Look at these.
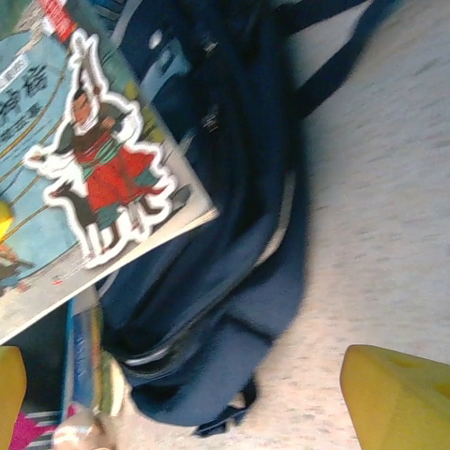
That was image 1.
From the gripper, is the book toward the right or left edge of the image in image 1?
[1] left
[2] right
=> [1] left
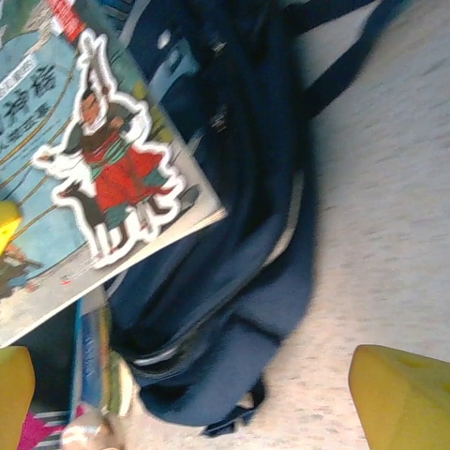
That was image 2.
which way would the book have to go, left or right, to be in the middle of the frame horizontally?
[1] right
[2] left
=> [1] right
